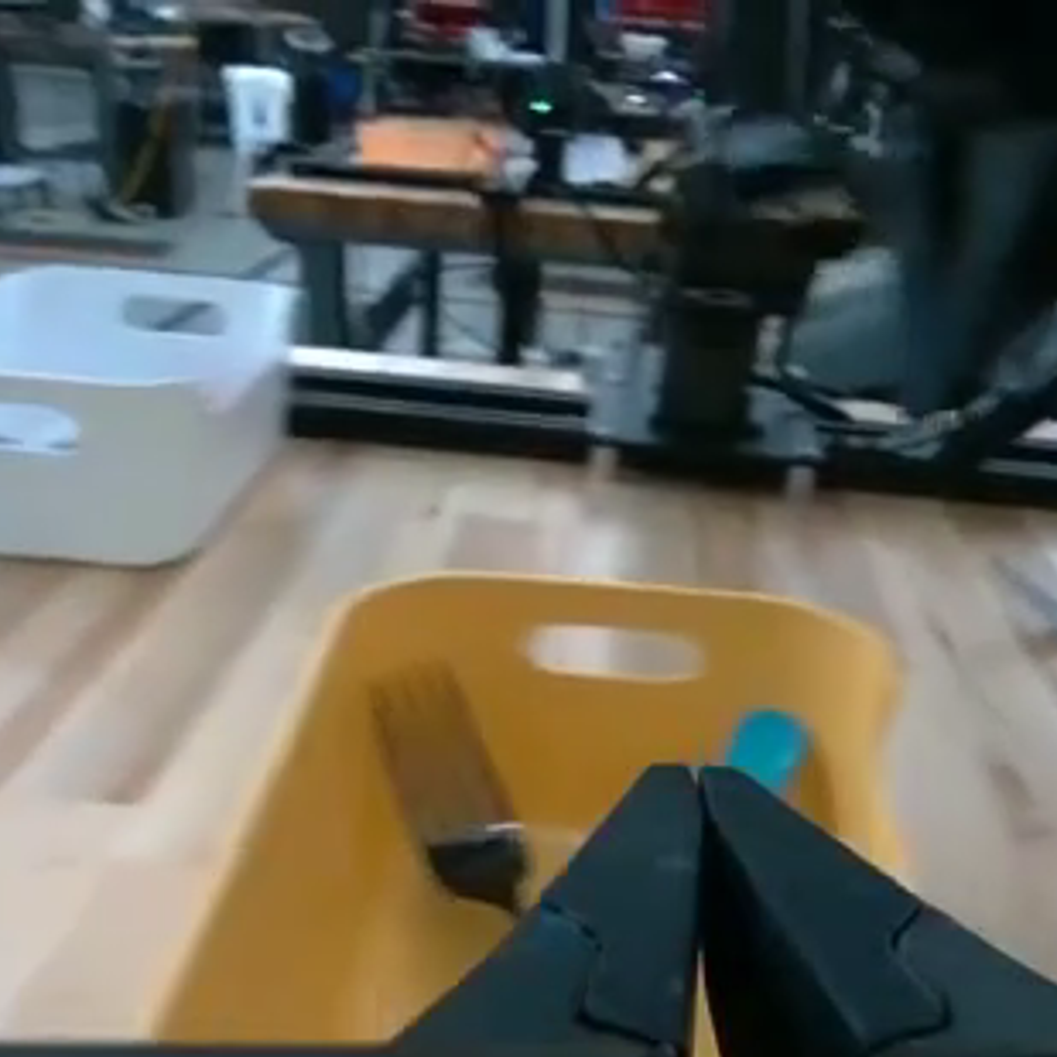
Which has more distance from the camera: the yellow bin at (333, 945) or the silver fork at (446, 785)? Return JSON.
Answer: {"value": "silver fork"}
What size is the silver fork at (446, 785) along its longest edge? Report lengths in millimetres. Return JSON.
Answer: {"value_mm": 70}
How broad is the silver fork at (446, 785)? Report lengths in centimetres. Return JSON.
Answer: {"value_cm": 2.7}
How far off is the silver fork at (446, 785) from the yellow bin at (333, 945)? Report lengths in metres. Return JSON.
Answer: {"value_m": 0.057}
